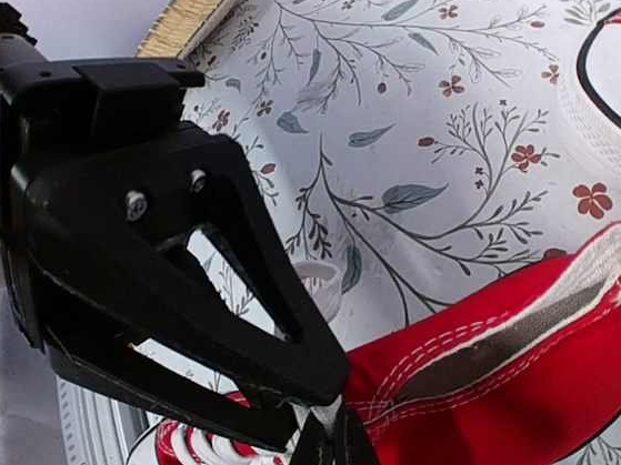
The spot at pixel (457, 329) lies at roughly 8.4cm from the camera.
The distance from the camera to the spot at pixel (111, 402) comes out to 25.5cm.
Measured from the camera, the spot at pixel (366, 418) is 9.9cm away.
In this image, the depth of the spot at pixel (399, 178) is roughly 17.9cm.
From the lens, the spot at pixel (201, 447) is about 12.6cm away.
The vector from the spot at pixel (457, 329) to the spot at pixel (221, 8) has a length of 33.5cm.
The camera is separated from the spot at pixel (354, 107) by 21.0cm.
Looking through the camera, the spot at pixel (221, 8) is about 30.0cm away.
